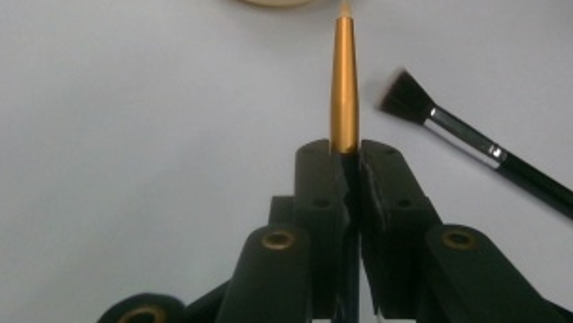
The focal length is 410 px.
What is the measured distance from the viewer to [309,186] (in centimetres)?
7.5

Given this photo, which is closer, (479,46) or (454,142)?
(454,142)

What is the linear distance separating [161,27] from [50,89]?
6.9 cm

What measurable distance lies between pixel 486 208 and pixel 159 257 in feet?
0.517

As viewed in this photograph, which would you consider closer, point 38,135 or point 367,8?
point 38,135

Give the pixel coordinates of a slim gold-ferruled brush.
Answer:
[343, 84]

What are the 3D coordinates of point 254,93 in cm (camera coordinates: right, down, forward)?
(-1.7, -3.7, 22.1)

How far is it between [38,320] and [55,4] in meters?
0.172

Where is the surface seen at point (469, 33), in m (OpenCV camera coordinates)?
(0.128, -0.090, 0.277)

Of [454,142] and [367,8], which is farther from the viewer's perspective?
[367,8]

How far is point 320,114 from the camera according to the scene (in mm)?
219

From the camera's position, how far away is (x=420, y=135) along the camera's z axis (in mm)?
222

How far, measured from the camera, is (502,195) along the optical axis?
0.687ft

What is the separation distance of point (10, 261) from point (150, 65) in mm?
113

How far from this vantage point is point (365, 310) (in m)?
0.169

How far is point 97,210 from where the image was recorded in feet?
0.575

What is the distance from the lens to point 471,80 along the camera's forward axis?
0.252 m

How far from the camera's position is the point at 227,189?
18.9cm
